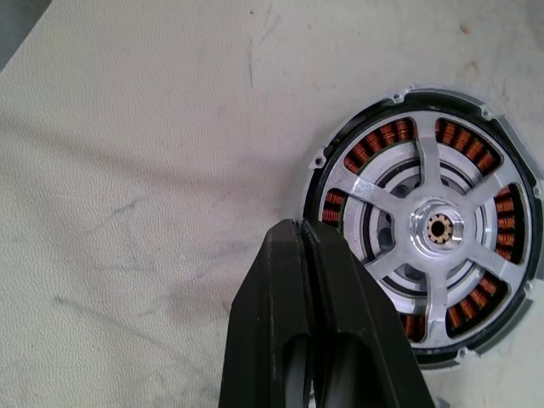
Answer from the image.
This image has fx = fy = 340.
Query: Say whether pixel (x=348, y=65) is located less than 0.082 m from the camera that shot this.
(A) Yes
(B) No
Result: B
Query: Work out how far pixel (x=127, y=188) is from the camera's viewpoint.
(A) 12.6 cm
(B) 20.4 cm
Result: A
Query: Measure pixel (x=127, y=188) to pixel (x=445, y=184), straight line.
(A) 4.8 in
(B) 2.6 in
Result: A
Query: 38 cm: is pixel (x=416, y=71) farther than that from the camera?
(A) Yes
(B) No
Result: B
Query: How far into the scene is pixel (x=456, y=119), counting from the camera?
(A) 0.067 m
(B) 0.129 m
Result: B
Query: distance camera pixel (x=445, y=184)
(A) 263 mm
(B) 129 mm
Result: B
